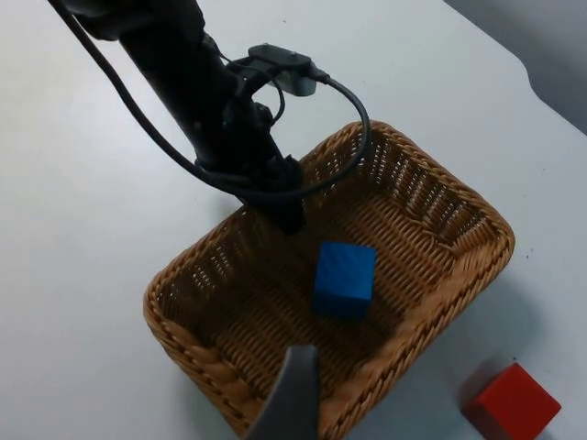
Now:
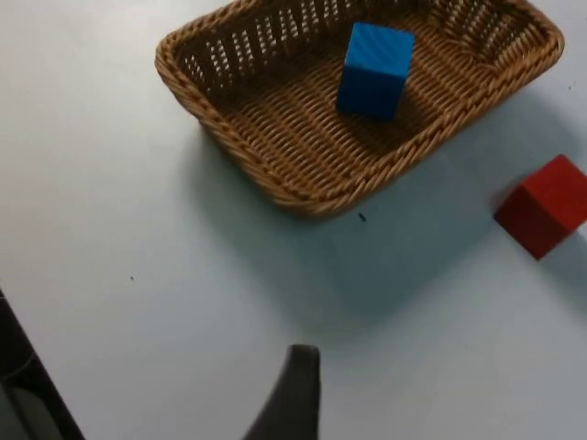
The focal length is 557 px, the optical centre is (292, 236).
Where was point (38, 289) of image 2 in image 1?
out of view
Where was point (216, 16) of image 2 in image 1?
[196, 250]
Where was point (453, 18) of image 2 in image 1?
[413, 201]
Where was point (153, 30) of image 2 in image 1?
[140, 237]
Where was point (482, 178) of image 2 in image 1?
[450, 367]
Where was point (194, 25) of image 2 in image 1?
[176, 265]
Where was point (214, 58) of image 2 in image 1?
[197, 281]
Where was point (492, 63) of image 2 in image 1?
[452, 244]
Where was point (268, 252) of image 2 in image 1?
out of view
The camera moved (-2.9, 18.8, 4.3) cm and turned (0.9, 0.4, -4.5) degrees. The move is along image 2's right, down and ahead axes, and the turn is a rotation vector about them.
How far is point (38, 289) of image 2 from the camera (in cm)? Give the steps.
In image 1: out of view, so can't triangulate
Depth by eye ≈ 39.5 cm
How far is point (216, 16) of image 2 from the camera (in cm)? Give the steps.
In image 1: (196, 250)
Lens distortion: small
Corrected for the turn = (196, 250) rotated by (-0.9, -0.4, 4.5) degrees = (191, 251)
Parallax in y = 251 − 16 = 235 px
Pixels from centre = 251 − 236 = 15 px
Depth = (focal length × move down − pixels from centre × move ahead) ÷ parallax = (557 × 18.8 − 15 × 4.3) ÷ 235 = (10471.6 − 64.5) ÷ 235 = 10407.1 ÷ 235 = 44.3 cm
